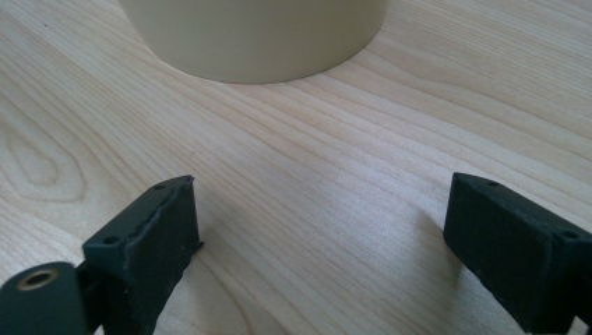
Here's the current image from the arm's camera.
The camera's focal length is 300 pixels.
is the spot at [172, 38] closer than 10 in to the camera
yes
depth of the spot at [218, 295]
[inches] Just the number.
3.6
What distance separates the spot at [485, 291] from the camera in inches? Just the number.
3.7
